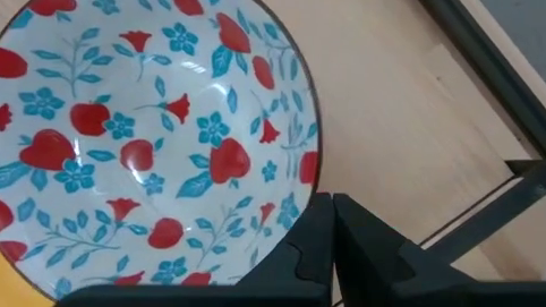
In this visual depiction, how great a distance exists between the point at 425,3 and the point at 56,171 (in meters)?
0.327

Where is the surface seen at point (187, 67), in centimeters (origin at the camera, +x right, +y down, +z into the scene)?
(-3.7, -3.7, 16.0)

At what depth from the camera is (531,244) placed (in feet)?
1.041

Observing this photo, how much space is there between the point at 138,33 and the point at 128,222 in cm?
7.6

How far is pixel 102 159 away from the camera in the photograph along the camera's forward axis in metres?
0.157

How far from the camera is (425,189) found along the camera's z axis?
194 millimetres

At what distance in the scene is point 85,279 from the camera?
132 mm

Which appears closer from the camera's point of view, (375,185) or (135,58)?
(135,58)

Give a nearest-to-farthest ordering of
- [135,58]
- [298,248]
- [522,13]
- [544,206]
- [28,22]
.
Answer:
[298,248] → [28,22] → [135,58] → [544,206] → [522,13]

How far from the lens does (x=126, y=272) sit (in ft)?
0.456

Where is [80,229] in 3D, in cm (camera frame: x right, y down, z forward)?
(-7.2, 2.8, 14.3)

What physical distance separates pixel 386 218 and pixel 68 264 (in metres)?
0.147

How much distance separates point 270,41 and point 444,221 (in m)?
0.135

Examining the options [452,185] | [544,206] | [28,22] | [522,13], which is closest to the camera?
[28,22]

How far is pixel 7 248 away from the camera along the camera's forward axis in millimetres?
127

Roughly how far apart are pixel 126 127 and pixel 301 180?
0.273 ft

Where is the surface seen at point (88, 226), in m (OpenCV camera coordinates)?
(-0.070, 0.028, 0.145)

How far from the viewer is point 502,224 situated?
0.515 feet

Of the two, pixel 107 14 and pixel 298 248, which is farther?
pixel 107 14

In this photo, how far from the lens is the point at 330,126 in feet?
0.657

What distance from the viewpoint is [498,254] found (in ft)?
1.050

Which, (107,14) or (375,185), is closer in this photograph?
(107,14)

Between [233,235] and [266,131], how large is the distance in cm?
4.3
